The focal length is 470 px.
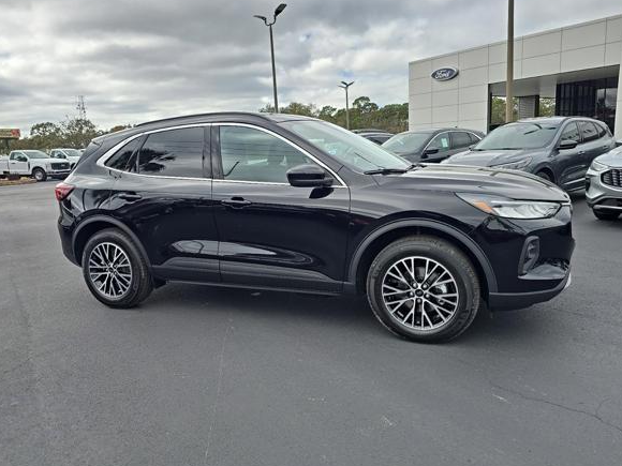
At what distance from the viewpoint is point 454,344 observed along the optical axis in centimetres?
340

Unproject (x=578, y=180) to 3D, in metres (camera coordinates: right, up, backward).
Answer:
(5.10, 1.00, -8.83)

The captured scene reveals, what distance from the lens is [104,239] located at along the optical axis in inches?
170

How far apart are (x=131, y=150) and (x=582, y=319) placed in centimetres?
416

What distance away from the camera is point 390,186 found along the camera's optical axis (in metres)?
3.44

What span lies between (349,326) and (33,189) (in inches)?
846

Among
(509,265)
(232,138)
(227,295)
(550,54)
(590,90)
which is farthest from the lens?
(590,90)

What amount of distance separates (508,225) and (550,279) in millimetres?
491

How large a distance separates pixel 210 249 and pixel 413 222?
5.65 ft

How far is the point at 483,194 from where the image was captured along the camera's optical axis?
3.24m

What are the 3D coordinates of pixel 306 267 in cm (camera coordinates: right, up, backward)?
(-4, -27, -368)

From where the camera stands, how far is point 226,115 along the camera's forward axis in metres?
3.99

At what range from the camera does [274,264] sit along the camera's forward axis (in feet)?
12.4

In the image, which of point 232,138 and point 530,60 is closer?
point 232,138

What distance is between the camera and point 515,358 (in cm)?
317

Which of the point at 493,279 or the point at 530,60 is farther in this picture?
the point at 530,60

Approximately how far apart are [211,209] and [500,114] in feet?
175

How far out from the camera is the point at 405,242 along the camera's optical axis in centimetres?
337

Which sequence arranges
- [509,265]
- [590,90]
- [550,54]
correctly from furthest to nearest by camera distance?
[590,90] > [550,54] > [509,265]

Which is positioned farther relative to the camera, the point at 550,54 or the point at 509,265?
the point at 550,54

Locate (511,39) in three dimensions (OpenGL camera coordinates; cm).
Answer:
(638, 619, -1471)

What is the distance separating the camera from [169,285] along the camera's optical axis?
5182mm

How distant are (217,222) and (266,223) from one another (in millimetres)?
464
